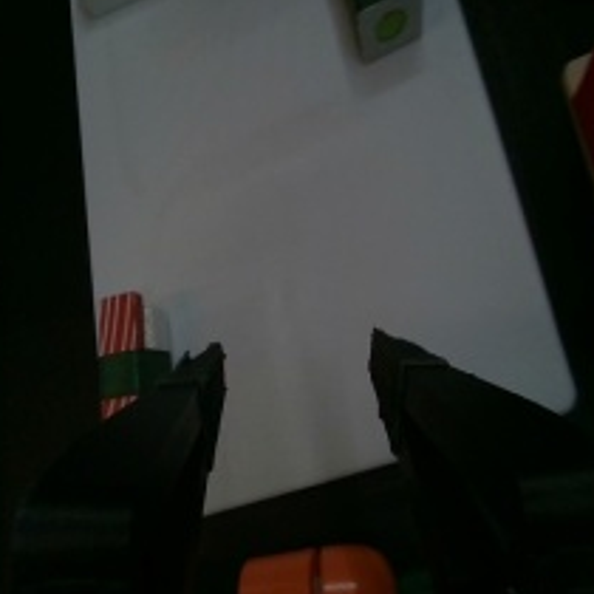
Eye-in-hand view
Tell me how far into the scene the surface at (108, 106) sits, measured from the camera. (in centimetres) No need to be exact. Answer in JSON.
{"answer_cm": 33}

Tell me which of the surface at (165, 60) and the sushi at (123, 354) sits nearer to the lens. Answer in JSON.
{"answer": "sushi at (123, 354)"}

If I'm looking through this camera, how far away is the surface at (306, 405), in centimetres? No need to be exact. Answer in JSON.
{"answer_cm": 26}

